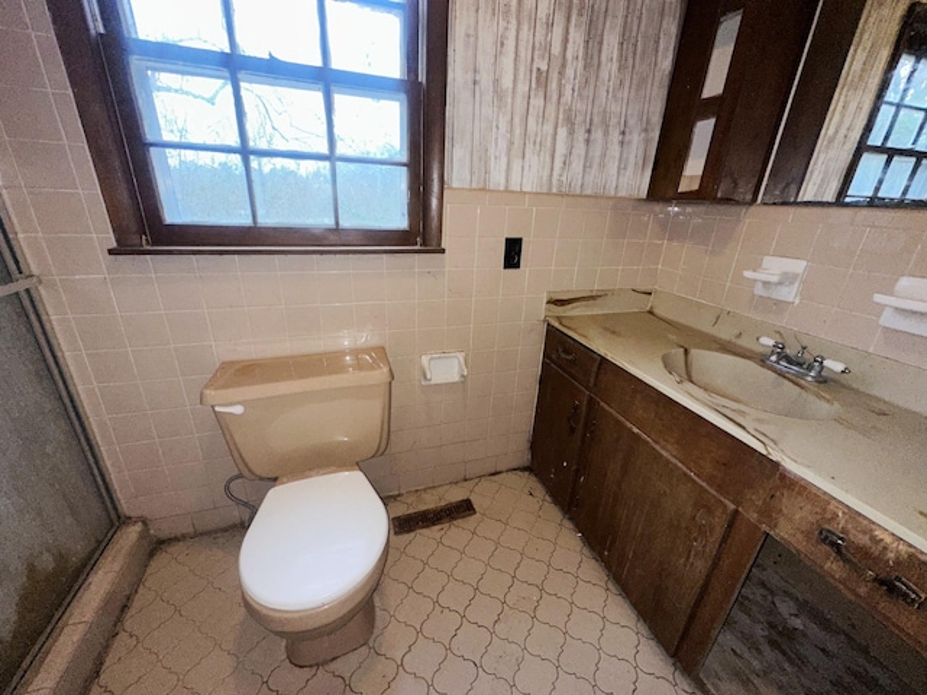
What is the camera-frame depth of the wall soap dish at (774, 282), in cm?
123.2
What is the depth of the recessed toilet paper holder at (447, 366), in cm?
157.0
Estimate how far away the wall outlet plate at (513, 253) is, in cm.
149.3
